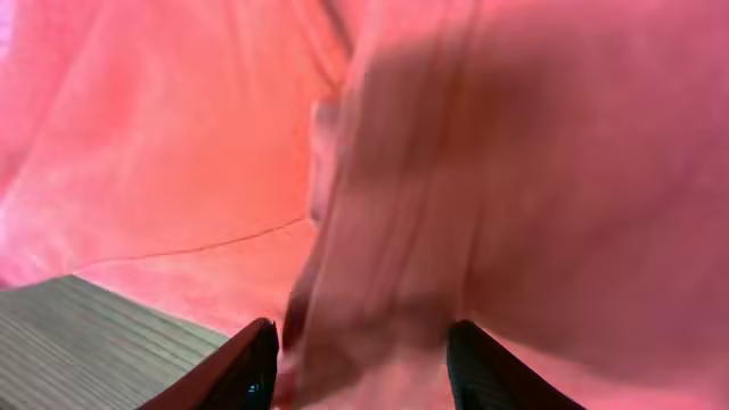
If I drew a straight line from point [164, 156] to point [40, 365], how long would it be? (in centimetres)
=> 19.1 cm.
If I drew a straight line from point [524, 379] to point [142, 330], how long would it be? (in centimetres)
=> 18.9 cm.
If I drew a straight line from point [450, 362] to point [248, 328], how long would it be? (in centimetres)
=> 5.1 cm.
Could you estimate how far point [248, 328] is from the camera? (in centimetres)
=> 8.3 cm.
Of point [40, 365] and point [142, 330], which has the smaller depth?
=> Point [142, 330].
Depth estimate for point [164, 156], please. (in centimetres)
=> 12.9 cm.
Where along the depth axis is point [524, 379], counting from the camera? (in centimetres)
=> 6.2 cm.
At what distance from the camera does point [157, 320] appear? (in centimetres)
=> 18.1 cm.
